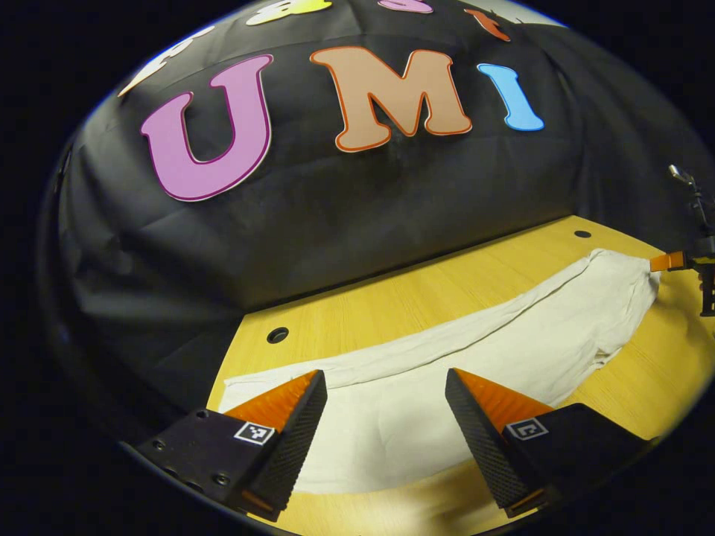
How far would I have to move to get from the white trousers at column 474, row 364 to the wooden bench at column 430, row 291 in a straight line? A rough figure will do.
21 cm.

Please estimate how far the surface at column 380, row 115 lies from the surface at column 354, row 228. A rough figure will do.
27 cm.

If I'm looking through this camera, how far away is the white trousers at column 474, row 364? A rough figure will do.
25 cm.

What's the spatial distance between the surface at column 330, row 159 and the surface at column 324, row 178? A rough figure will do.
4 cm.

How distant is the surface at column 426, row 140 from the surface at column 345, row 137? A rough figure will do.
17 cm.

Determine whether the wooden bench at column 430, row 291 is positioned at a distance of less than 60 cm from the camera. Answer yes or no.
Yes.

